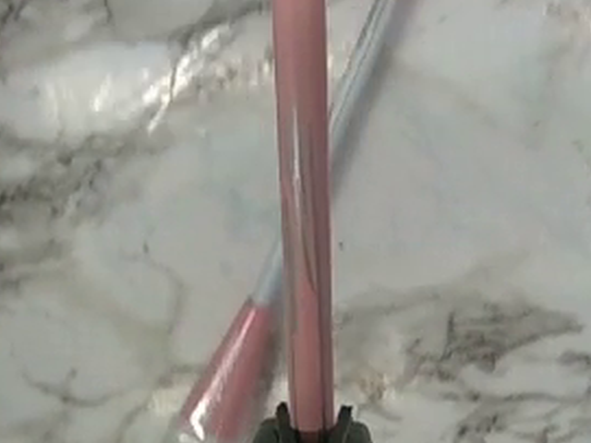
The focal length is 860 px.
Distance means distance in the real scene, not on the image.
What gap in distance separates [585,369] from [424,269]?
0.057 m

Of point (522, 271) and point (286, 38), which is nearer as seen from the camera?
point (286, 38)

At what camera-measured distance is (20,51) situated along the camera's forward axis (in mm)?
281

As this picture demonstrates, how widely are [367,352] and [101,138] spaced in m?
0.107

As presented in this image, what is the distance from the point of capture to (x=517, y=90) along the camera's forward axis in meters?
0.242

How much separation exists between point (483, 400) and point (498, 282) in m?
0.037

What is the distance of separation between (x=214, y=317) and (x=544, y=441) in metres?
0.111

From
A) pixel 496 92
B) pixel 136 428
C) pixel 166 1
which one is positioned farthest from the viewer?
pixel 136 428

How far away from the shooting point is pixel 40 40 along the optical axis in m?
0.279

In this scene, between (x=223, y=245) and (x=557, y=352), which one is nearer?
(x=557, y=352)

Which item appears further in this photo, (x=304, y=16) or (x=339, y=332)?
(x=339, y=332)

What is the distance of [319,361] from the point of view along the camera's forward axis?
0.128 m

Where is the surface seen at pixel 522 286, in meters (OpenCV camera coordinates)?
(0.067, 0.019, 0.249)

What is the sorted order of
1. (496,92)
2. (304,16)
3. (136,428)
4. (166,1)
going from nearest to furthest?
1. (304,16)
2. (496,92)
3. (166,1)
4. (136,428)

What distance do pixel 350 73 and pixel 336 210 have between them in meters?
0.040

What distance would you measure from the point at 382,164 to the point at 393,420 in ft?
0.262

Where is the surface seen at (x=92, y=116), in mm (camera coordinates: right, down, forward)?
(-63, -32, 278)

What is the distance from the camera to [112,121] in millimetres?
276

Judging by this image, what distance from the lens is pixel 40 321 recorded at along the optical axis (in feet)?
0.964

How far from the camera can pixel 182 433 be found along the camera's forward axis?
0.941ft

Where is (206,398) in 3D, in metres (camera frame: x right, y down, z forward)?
(-0.028, 0.056, 0.269)

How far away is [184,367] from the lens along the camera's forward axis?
282 mm

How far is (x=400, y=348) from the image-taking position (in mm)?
261
